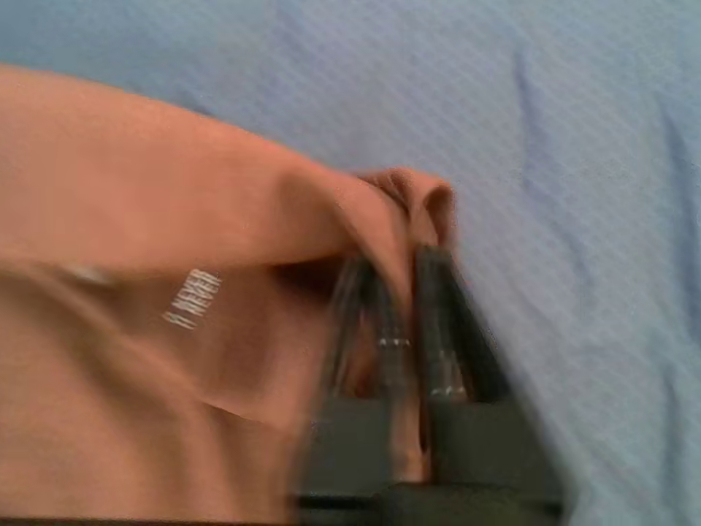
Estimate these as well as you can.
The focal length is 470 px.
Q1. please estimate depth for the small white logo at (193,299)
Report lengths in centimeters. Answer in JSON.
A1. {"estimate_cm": 19.3}

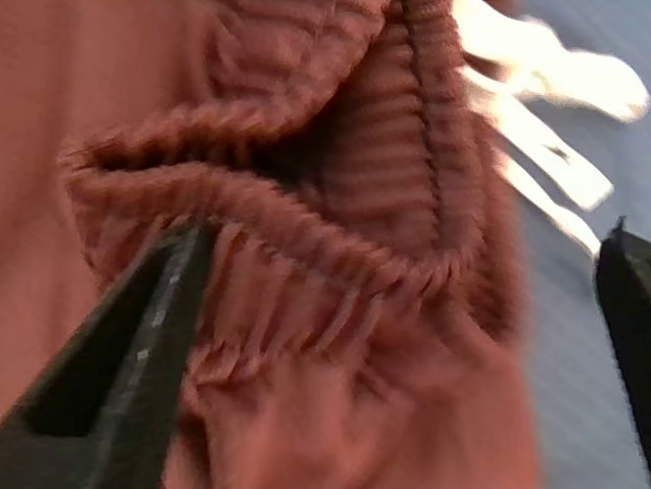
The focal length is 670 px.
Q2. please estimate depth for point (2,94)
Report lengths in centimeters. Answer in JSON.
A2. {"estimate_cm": 17.2}

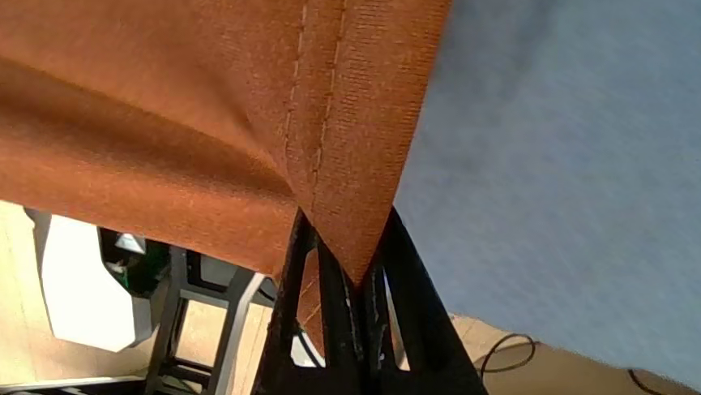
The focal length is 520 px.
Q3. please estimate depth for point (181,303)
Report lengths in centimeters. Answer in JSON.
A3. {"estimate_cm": 75.6}

